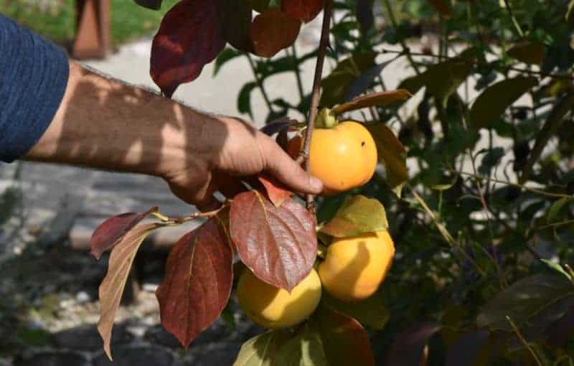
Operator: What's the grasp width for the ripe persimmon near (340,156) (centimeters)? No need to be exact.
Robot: The real-world width of the ripe persimmon near (340,156) is close to 7 centimeters.
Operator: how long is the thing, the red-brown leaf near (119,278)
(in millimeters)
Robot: Along its longest axis, the red-brown leaf near (119,278) measures 107 millimeters.
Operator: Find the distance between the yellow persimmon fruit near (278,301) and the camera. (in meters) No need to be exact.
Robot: The distance from the camera to the yellow persimmon fruit near (278,301) is 1.28 meters.
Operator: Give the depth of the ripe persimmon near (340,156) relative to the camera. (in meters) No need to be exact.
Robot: Measured from the camera, the ripe persimmon near (340,156) is 1.28 meters away.
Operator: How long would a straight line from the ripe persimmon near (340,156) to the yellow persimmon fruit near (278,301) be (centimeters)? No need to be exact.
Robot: The 3D distance between the ripe persimmon near (340,156) and the yellow persimmon fruit near (278,301) comes to 13 centimeters.
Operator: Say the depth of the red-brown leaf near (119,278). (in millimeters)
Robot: From where the picture was taken, the red-brown leaf near (119,278) is about 1247 millimeters away.
